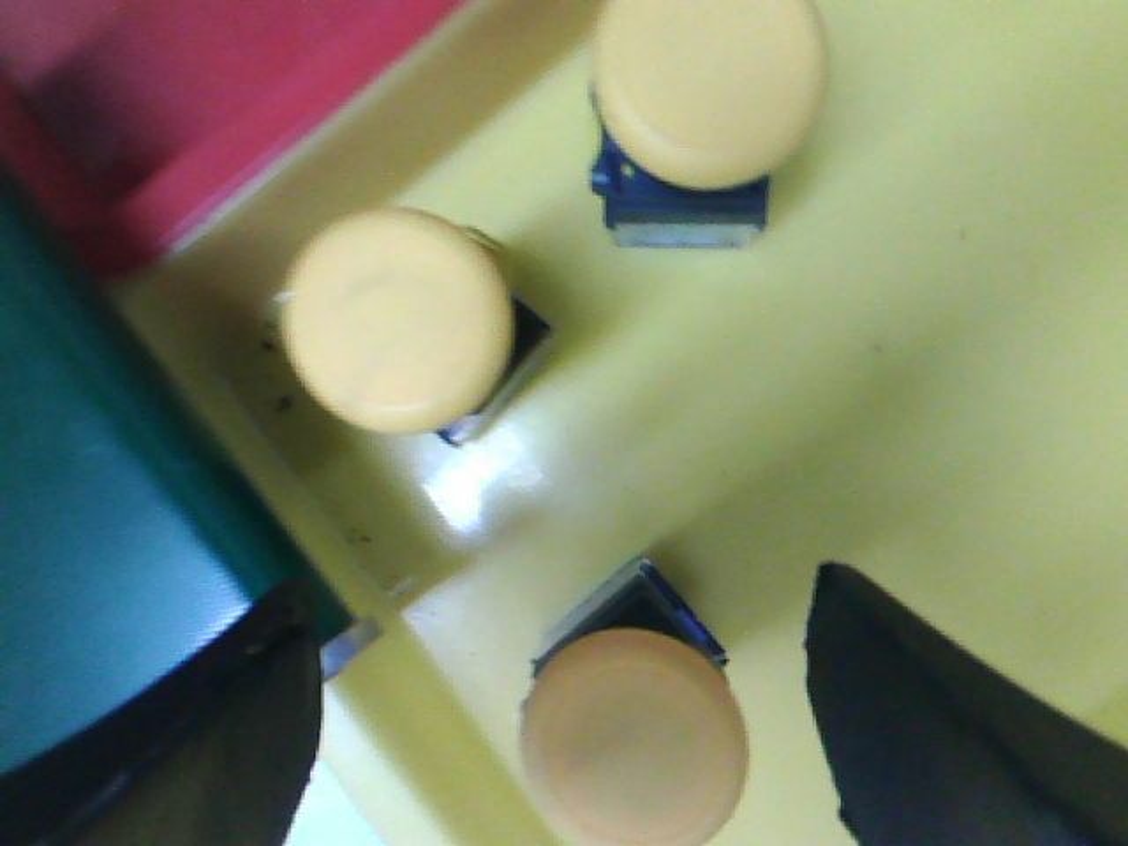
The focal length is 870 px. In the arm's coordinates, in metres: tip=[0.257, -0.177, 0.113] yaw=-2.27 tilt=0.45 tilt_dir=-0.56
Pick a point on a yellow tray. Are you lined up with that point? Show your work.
Yellow tray: at (883, 388)
Where the gripper would land: (603, 563)
Error right in the image ≈ 0.069 m
Error up in the image ≈ 0.042 m
Image right, in the arm's axes = (cos(yaw), sin(yaw)) = (cos(-2.27), sin(-2.27)) = (-0.644, -0.765)
Image up, in the arm's axes = (-sin(yaw), cos(yaw)) = (0.765, -0.644)
Move = error right × image right + error up × image up = 0.069 × (-0.644, -0.765) + 0.042 × (0.765, -0.644) = (-0.012, -0.080) m
New position = tip + move = (0.257, -0.177) + (-0.012, -0.080) = (0.245, -0.257) m
Distance to move = √((-0.012)² + (-0.080)²) = 0.081 m
Lined up (within 0.02 m)? 0.081 ≥ 0.02, so no
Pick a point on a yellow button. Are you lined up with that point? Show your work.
Yellow button: at (397, 312)
Where the gripper would land: (603, 563)
Error right in the image ≈ -0.031 m
Error up in the image ≈ 0.050 m
Image right, in the arm's axes = (cos(yaw), sin(yaw)) = (cos(-2.27), sin(-2.27)) = (-0.644, -0.765)
Image up, in the arm's axes = (-sin(yaw), cos(yaw)) = (0.765, -0.644)
Move = error right × image right + error up × image up = -0.031 × (-0.644, -0.765) + 0.050 × (0.765, -0.644) = (0.058, -0.008) m
New position = tip + move = (0.257, -0.177) + (0.058, -0.008) = (0.315, -0.185) m
Distance to move = √(0.058² + (-0.008)²) = 0.059 m
Lined up (within 0.02 m)? 0.059 ≥ 0.02, so no
